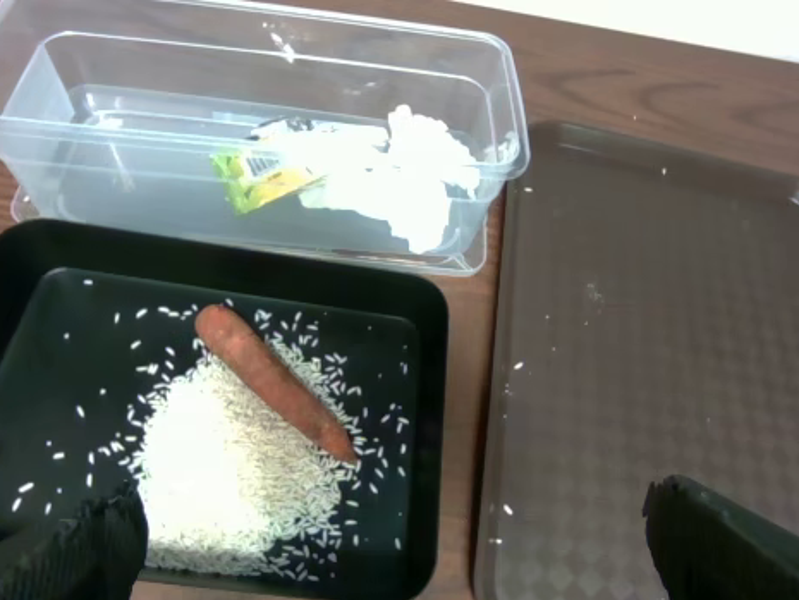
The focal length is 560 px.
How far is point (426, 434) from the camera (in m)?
0.33
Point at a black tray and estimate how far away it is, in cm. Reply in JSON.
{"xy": [66, 274], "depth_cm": 35.8}
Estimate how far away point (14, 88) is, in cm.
33.3
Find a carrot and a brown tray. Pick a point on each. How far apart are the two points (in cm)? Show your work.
Carrot: pixel (225, 334), depth ~ 32.1 cm
Brown tray: pixel (695, 361), depth ~ 39.2 cm
Gap in the image plane ~ 31.0 cm
Depth gap = 39.2 - 32.1 = 7.1 cm
Straight-line distance = sqrt(gap in the image plane**2 + depth gap**2) = sqrt(31.0**2 + 7.1**2) = 31.8 cm
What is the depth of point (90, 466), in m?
0.30
